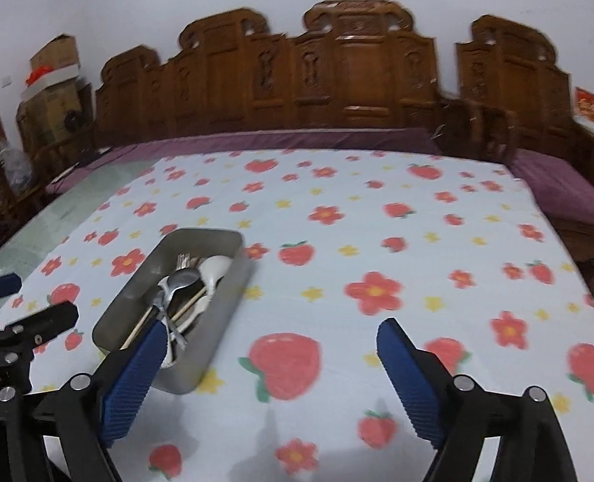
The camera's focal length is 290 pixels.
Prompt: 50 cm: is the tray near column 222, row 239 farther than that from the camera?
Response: No.

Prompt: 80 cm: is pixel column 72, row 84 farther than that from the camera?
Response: Yes.

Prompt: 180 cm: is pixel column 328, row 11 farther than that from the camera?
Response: No.

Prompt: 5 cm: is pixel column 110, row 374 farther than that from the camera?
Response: Yes.

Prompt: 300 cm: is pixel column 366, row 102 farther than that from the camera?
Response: No.

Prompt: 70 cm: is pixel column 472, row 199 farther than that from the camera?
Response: No.

